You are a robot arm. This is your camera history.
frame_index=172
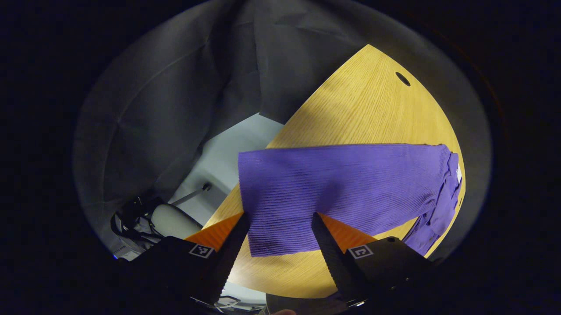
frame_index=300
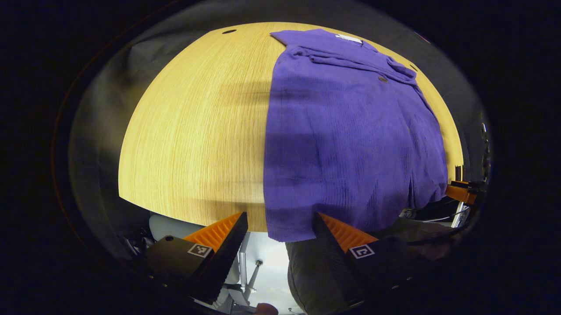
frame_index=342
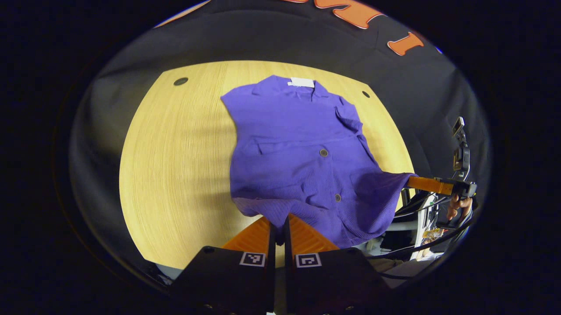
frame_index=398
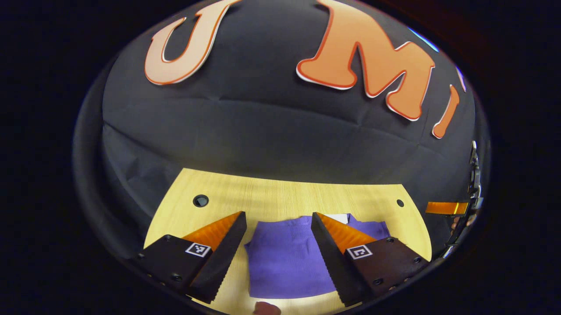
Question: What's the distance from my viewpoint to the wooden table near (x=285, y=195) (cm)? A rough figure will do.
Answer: 47

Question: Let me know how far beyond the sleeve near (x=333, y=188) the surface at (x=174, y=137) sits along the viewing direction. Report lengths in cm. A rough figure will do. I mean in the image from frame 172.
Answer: 27

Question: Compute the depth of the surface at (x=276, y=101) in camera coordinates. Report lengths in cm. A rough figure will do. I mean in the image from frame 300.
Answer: 18

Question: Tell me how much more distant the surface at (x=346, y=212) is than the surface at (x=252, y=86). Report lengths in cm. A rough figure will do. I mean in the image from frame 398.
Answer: 16

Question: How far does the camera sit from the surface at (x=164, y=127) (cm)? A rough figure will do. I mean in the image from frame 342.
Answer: 26

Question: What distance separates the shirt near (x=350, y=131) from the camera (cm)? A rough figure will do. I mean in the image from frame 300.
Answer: 17

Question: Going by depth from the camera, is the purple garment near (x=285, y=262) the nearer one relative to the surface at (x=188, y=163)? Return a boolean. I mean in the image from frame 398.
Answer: True

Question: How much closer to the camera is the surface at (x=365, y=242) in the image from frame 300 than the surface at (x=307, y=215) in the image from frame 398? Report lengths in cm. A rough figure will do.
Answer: 33

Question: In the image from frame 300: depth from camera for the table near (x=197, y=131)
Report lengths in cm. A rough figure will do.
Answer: 18

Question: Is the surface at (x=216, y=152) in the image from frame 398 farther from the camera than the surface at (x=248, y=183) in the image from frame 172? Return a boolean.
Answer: True

